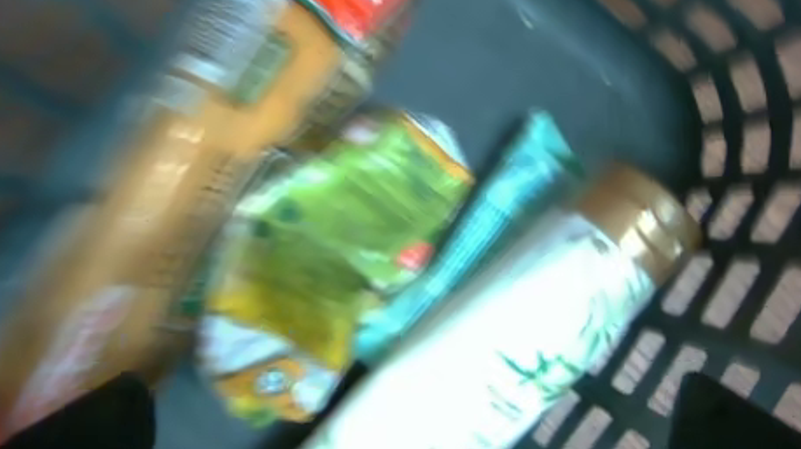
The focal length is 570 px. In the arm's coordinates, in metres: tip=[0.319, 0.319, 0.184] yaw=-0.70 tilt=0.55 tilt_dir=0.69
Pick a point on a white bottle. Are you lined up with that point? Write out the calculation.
White bottle: at (488, 376)
Going straight down, the gripper lands at: (364, 316)
Error right in the picture ≈ 0.044 m
Error up in the picture ≈ -0.019 m
Picture right, in the arm's axes = (cos(yaw), sin(yaw)) = (cos(-0.70), sin(-0.70)) = (0.765, -0.644)
Picture up, in the arm's axes = (-sin(yaw), cos(yaw)) = (0.644, 0.765)
Move = error right × picture right + error up × picture up = 0.044 × (0.765, -0.644) + (-0.019) × (0.644, 0.765) = (0.021, -0.043) m
Goal = tip + move = (0.319, 0.319) + (0.021, -0.043) = (0.340, 0.276) m
Distance to move = √(0.021² + (-0.043)²) = 0.048 m
Lined up (within 0.02 m)? 0.048 ≥ 0.02, so no
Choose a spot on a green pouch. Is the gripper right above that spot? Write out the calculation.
Green pouch: at (340, 227)
Going straight down, the gripper lands at: (364, 316)
Error right in the picture ≈ -0.011 m
Error up in the picture ≈ 0.034 m
Picture right, in the arm's axes = (cos(yaw), sin(yaw)) = (cos(-0.70), sin(-0.70)) = (0.765, -0.644)
Picture up, in the arm's axes = (-sin(yaw), cos(yaw)) = (0.644, 0.765)
Move = error right × picture right + error up × picture up = -0.011 × (0.765, -0.644) + 0.034 × (0.644, 0.765) = (0.013, 0.033) m
Goal = tip + move = (0.319, 0.319) + (0.013, 0.033) = (0.332, 0.352) m
Distance to move = √(0.013² + 0.033²) = 0.035 m
Lined up (within 0.02 m)? 0.035 ≥ 0.02, so no
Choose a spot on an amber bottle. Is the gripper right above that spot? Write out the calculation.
Amber bottle: at (219, 114)
Going straight down, the gripper lands at: (364, 316)
Error right in the picture ≈ -0.053 m
Error up in the picture ≈ 0.072 m
Picture right, in the arm's axes = (cos(yaw), sin(yaw)) = (cos(-0.70), sin(-0.70)) = (0.765, -0.644)
Picture up, in the arm's axes = (-sin(yaw), cos(yaw)) = (0.644, 0.765)
Move = error right × picture right + error up × picture up = -0.053 × (0.765, -0.644) + 0.072 × (0.644, 0.765) = (0.006, 0.089) m
Goal = tip + move = (0.319, 0.319) + (0.006, 0.089) = (0.325, 0.408) m
Distance to move = √(0.006² + 0.089²) = 0.089 m
Lined up (within 0.02 m)? 0.089 ≥ 0.02, so no
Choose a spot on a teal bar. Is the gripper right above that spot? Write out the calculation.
Teal bar: at (497, 227)
Going straight down, the gripper lands at: (364, 316)
Error right in the picture ≈ 0.055 m
Error up in the picture ≈ 0.036 m
Picture right, in the arm's axes = (cos(yaw), sin(yaw)) = (cos(-0.70), sin(-0.70)) = (0.765, -0.644)
Picture up, in the arm's axes = (-sin(yaw), cos(yaw)) = (0.644, 0.765)
Move = error right × picture right + error up × picture up = 0.055 × (0.765, -0.644) + 0.036 × (0.644, 0.765) = (0.065, -0.008) m
Goal = tip + move = (0.319, 0.319) + (0.065, -0.008) = (0.384, 0.311) m
Distance to move = √(0.065² + (-0.008)²) = 0.065 m
Lined up (within 0.02 m)? 0.065 ≥ 0.02, so no
